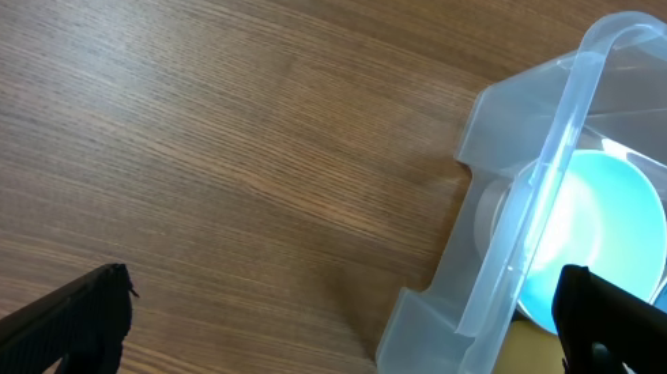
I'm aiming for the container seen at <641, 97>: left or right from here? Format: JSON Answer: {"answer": "right"}
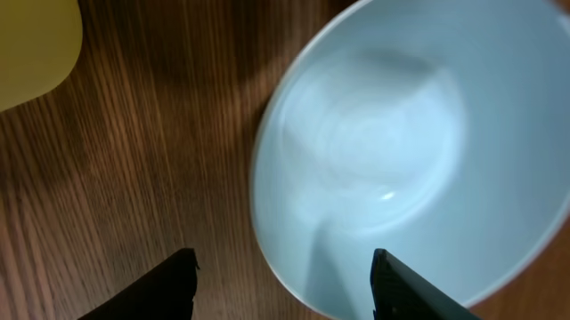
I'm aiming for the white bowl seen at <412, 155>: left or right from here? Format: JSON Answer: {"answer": "right"}
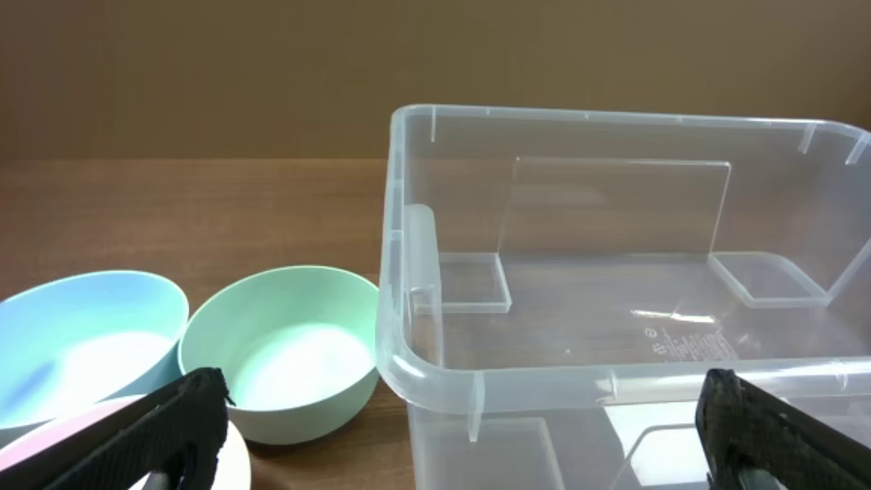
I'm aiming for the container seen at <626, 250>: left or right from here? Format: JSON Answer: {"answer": "right"}
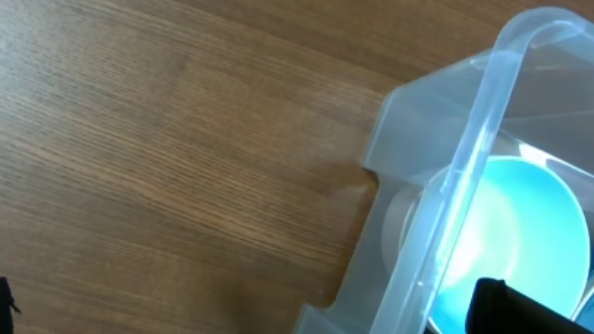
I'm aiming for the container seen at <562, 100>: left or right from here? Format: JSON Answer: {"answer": "right"}
